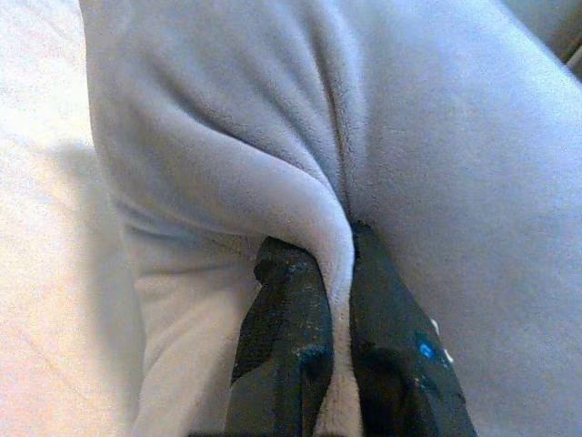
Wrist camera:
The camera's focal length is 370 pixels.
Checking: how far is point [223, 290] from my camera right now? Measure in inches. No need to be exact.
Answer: 5 in
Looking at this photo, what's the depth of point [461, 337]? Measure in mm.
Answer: 87 mm
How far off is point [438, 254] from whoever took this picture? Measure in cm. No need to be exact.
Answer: 9 cm
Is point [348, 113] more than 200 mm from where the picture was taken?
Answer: no
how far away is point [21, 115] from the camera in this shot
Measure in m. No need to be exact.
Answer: 0.35 m
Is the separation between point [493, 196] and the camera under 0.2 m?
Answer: yes
